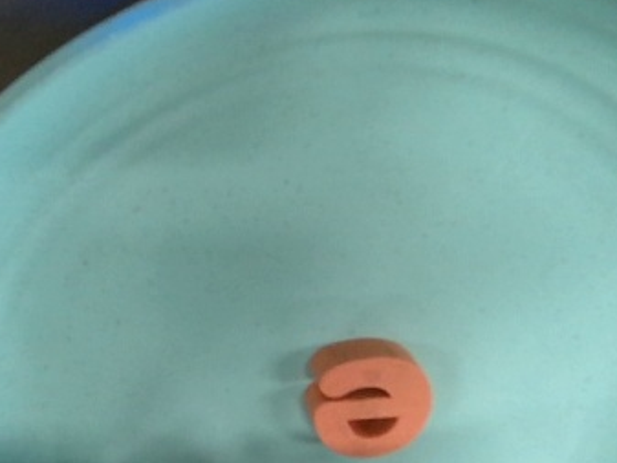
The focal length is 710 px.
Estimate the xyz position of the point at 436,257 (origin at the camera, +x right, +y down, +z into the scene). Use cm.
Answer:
(2.5, 0.5, 14.6)

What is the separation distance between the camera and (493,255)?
0.488ft

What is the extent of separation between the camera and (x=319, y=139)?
0.132m

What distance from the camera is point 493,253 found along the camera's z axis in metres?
0.148

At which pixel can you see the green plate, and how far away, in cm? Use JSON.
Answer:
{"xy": [169, 222], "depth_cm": 13.2}

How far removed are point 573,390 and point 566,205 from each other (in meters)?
0.045

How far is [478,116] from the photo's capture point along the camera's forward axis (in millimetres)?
136

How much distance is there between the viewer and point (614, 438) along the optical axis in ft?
0.557

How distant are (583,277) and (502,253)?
0.062 ft

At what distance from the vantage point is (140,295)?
0.448ft

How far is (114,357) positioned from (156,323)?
0.012 m

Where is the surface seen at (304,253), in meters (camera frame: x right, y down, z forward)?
(-0.001, 0.004, 0.141)

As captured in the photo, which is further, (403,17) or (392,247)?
(392,247)

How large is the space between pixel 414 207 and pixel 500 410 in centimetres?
5.5

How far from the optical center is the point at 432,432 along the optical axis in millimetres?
162

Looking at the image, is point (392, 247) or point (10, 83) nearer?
point (10, 83)

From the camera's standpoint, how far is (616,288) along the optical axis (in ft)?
0.511
